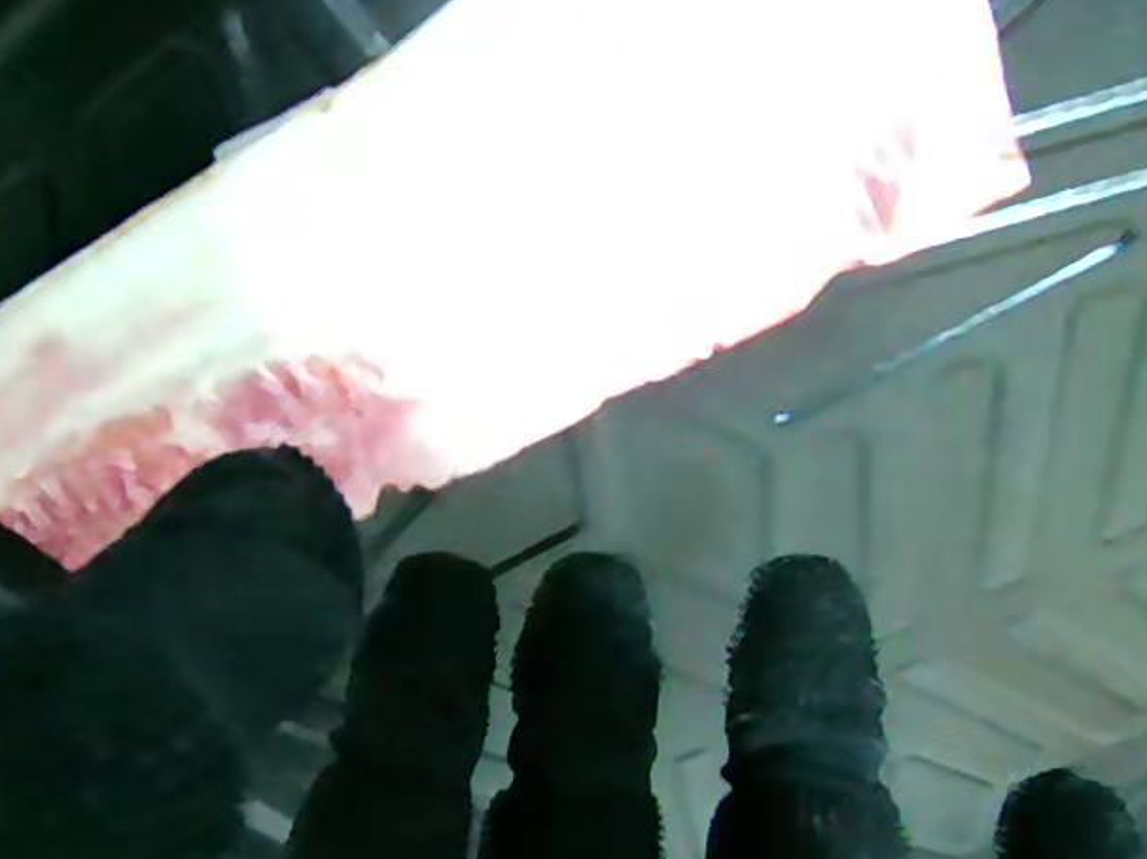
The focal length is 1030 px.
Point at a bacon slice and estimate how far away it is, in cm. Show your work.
Pixel: (688, 122)
Edges: (379, 61), (560, 427)
Size in the image = sqrt((560 - 379)^2 + (427 - 61)^2) = 408 px
Actual size: about 5.3 cm
Distance = focal length * actual size / size in the image = 1030 * 5.3 / 408 = 13.4 cm
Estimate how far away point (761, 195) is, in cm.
13.1
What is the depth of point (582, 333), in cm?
14.0
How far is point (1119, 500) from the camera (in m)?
0.182
